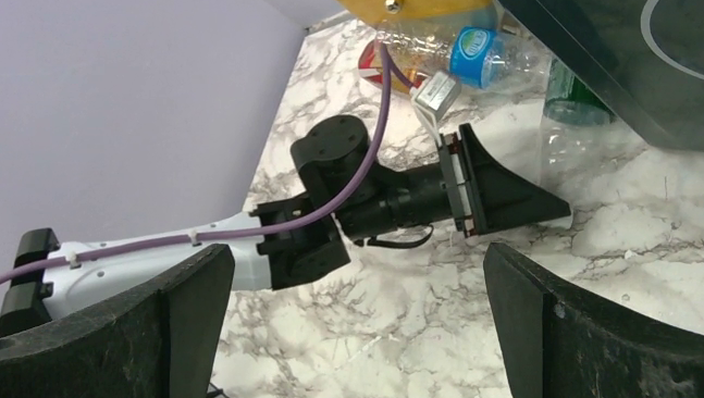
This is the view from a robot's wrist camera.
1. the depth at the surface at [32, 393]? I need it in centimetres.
6.5 centimetres
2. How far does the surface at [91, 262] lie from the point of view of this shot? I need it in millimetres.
418 millimetres
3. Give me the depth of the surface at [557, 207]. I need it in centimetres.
40.7 centimetres
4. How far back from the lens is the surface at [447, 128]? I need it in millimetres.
607 millimetres
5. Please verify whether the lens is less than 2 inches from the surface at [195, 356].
no
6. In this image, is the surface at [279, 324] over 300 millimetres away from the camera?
yes
